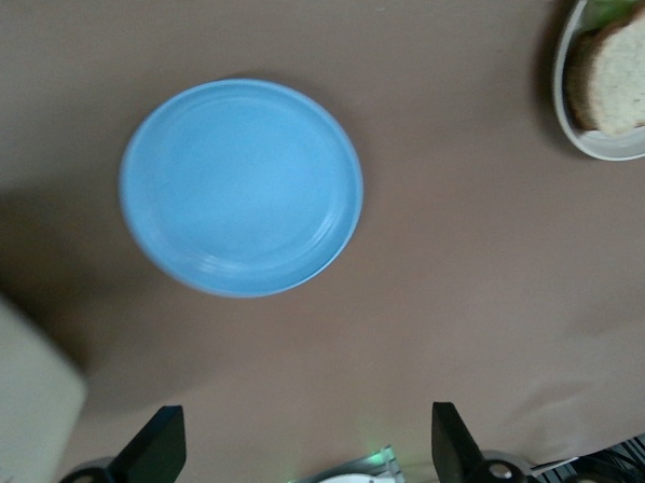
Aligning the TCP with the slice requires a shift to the right.
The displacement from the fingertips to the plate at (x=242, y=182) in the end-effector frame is 7 centimetres to the left, 11 centimetres up and 21 centimetres forward.
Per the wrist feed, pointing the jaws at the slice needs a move up.
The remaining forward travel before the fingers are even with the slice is 21 centimetres.
